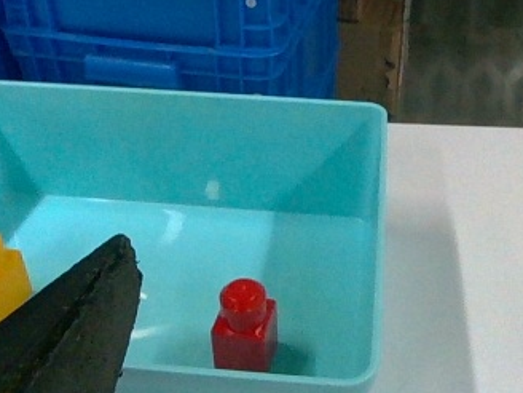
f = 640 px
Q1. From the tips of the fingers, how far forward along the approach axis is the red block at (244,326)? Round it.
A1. Looking down the gripper's axis, the fingertips are behind the red block at (244,326) by 17 cm.

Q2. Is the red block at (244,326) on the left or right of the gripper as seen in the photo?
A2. The red block at (244,326) is positioned to the gripper's left.

